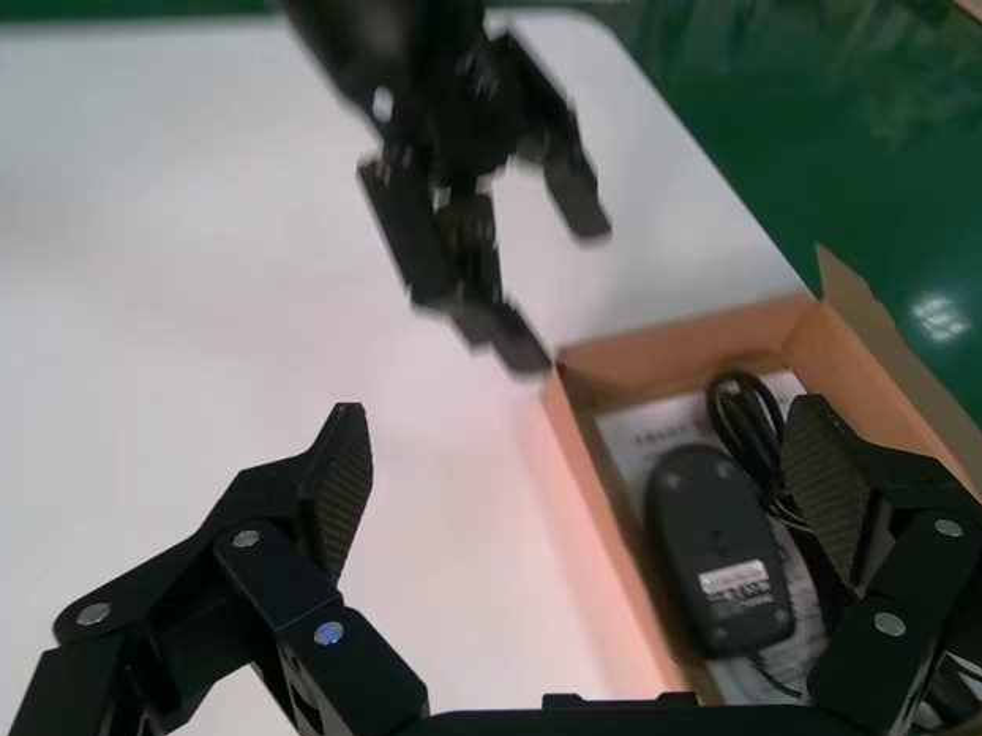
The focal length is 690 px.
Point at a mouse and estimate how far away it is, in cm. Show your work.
Pixel: (712, 545)
Edge pixels: (676, 447), (757, 648)
Span in the image = √((757 − 676)² + (648 − 447)²) = 217 px
Real span ≈ 11.5 cm
Depth = focal length × real span / span in the image = 690 × 11.5 / 217 = 36.6 cm
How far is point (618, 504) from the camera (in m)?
0.382
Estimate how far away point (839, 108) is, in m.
2.094
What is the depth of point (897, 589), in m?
0.088
